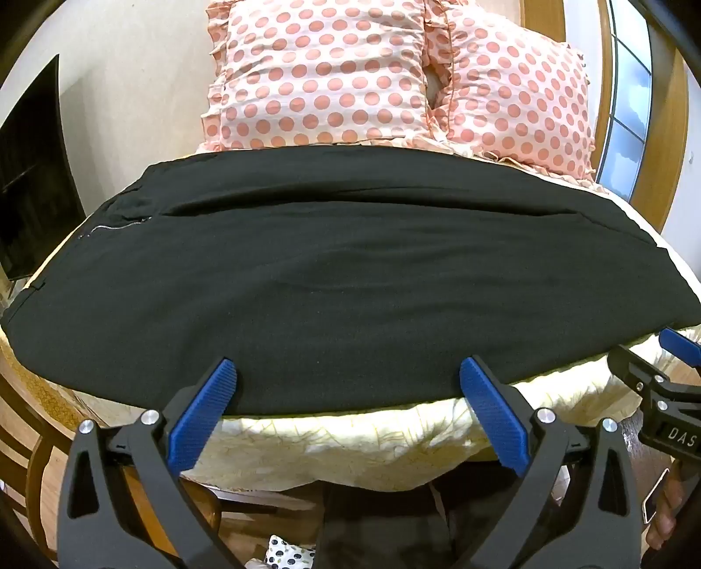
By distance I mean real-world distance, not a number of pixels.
Query: I'd like to know the distance between the spot at pixel 320,337 and the spot at pixel 256,177.
Result: 0.215 m
Query: How far away does the spot at pixel 256,177 sit from the point where this was shot?
Result: 0.265 m
Query: From the spot at pixel 355,414, how far is the spot at pixel 251,145?
Result: 0.531 m
Query: The spot at pixel 355,414 is how far from the camera?
Result: 0.106 m
